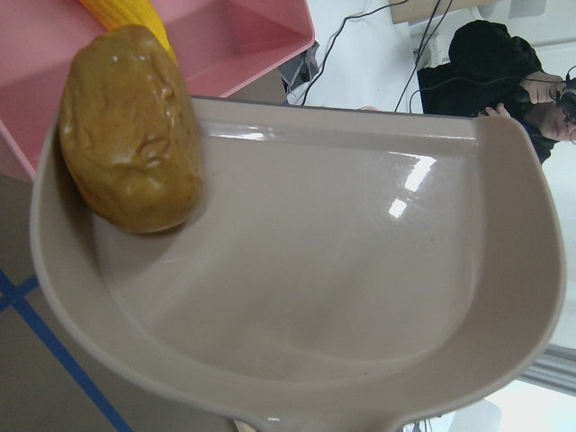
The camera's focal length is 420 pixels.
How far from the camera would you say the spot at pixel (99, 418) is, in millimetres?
399 mm.
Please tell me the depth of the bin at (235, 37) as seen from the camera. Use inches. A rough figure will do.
It's roughly 19 in from the lens.
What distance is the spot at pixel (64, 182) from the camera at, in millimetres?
Estimated at 194 mm.
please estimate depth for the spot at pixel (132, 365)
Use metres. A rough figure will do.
Around 0.16 m.
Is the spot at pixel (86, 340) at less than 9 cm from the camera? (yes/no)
no
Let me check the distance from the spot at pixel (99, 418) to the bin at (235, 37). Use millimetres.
Just about 433 mm.
